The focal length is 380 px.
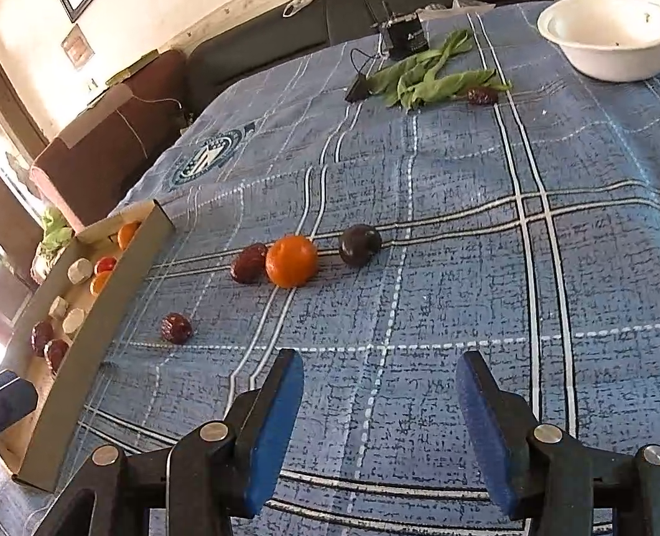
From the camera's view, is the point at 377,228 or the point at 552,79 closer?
the point at 377,228

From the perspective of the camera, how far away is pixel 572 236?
0.17 meters

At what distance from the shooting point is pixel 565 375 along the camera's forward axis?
0.423ft

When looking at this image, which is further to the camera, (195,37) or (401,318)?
(195,37)

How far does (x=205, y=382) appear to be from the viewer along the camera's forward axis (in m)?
0.22

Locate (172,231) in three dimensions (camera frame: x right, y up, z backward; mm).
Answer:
(-168, 38, -381)

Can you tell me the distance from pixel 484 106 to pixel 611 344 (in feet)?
0.76

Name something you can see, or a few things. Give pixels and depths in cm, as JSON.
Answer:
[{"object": "plum", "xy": [361, 244], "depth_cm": 21.8}, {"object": "white bowl", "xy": [613, 30], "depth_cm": 24.7}]

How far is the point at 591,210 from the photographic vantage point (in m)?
0.17

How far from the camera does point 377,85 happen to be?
392 millimetres

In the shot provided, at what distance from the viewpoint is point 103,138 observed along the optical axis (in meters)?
1.40

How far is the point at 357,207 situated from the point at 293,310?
0.09 m

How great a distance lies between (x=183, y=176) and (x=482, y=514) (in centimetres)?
50.5

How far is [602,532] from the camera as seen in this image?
0.08 metres

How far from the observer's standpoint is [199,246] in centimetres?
33.1

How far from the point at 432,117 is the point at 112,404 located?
342 mm

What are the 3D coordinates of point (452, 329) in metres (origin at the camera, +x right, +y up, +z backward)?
(0.057, -0.029, -0.170)

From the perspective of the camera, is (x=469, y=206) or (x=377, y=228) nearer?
(x=469, y=206)
